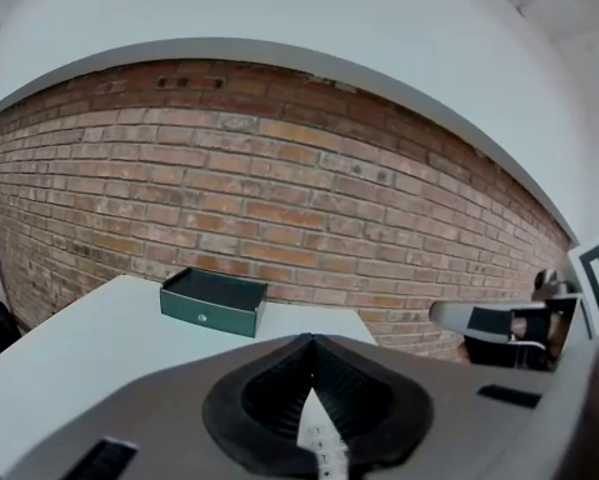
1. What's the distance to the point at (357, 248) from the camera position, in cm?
approximately 57.9 cm
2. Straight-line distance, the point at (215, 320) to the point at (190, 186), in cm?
approximately 37.0 cm
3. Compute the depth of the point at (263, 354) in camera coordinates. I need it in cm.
approximately 8.5 cm
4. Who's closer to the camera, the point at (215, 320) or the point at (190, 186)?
the point at (215, 320)
